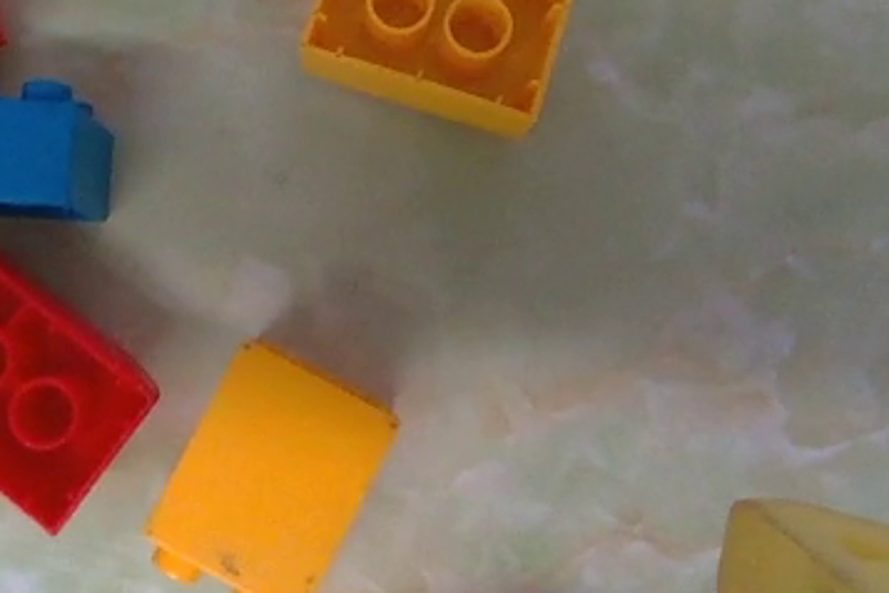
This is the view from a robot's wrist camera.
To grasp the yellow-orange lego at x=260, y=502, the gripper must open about 3.1 cm.
